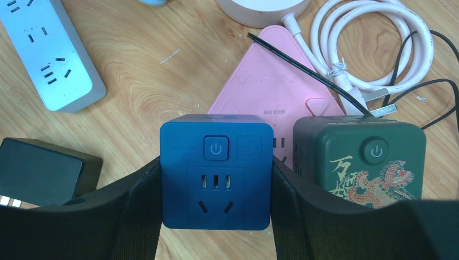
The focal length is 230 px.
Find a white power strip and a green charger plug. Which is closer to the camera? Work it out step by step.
White power strip: at (35, 20), depth ≈ 18.6 cm
Green charger plug: at (359, 153), depth ≈ 11.4 cm
Compare the depths: 11.4 < 18.6
Answer: green charger plug
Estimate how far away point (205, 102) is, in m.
0.209
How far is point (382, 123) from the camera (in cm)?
11.8
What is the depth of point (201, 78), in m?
0.210
